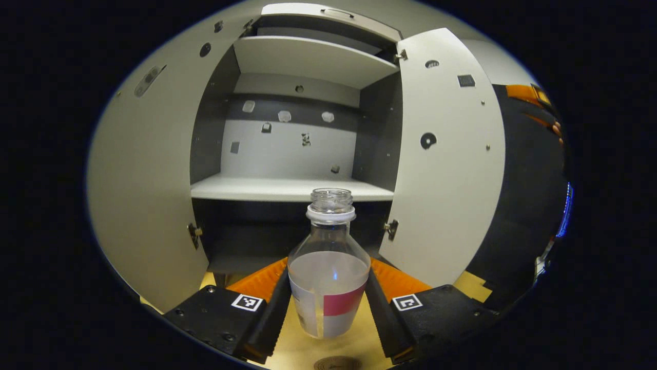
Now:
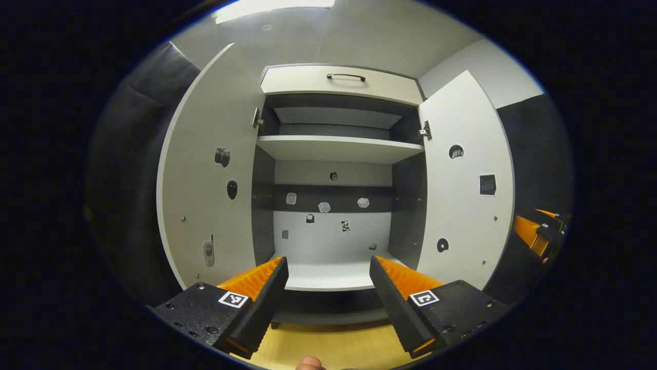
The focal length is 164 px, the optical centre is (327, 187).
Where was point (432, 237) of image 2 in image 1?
[412, 136]
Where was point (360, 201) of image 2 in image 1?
[325, 115]
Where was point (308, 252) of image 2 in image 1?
[260, 170]
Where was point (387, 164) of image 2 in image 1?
[356, 89]
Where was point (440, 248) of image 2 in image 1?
[426, 145]
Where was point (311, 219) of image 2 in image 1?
[267, 128]
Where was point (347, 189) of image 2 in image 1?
[312, 102]
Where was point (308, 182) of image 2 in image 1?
[271, 92]
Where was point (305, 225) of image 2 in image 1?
[260, 136]
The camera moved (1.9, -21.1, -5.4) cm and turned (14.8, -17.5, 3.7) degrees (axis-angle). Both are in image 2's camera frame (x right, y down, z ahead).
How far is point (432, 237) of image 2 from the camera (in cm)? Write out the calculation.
Same point in image 1: (412, 136)
Lens distortion: too large to triangulate
Depth by eye: about 33.1 cm
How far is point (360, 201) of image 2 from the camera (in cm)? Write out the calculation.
Same point in image 1: (325, 115)
Lens distortion: too large to triangulate
Depth by eye: about 63.3 cm
